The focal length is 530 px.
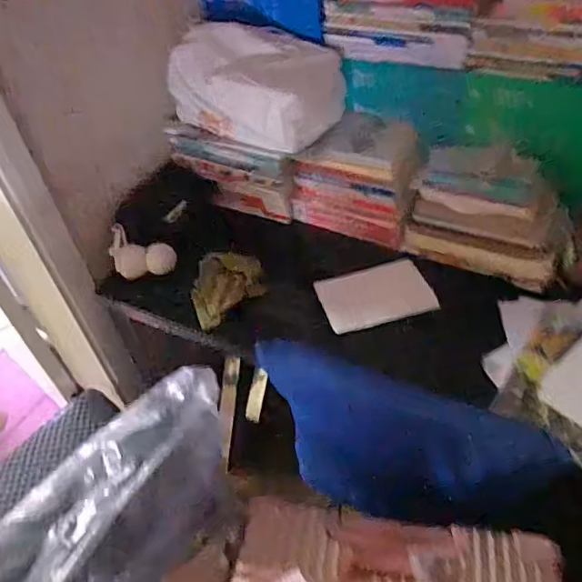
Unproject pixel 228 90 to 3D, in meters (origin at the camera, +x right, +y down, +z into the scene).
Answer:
(-0.124, -0.400, 1.063)

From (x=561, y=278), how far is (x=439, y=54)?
0.495 metres

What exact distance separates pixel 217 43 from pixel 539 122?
0.648 m

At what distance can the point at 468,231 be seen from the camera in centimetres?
108.2

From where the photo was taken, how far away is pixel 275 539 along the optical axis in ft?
2.524

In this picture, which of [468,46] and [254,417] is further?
[254,417]

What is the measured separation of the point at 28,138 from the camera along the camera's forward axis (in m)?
0.917

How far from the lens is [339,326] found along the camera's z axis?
1.053 meters

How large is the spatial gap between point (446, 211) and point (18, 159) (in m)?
0.803

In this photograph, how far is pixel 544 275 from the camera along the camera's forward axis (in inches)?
41.06

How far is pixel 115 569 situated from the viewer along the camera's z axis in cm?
62.0

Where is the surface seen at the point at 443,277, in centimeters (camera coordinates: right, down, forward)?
(30.6, -2.7, 107.1)

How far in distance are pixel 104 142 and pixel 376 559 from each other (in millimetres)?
978

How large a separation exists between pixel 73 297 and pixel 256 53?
2.081 ft

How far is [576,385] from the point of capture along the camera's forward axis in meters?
1.057

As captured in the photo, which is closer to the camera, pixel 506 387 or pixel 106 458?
pixel 106 458

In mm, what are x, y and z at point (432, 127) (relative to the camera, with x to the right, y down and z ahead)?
(294, -340, 1109)

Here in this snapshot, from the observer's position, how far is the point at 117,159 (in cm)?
120.3

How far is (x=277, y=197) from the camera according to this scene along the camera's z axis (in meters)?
1.233

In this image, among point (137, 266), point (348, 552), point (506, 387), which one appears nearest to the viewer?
point (348, 552)

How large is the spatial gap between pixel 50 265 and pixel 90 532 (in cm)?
60.2

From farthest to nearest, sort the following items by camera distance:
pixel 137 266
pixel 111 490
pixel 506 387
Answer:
pixel 137 266 > pixel 506 387 > pixel 111 490
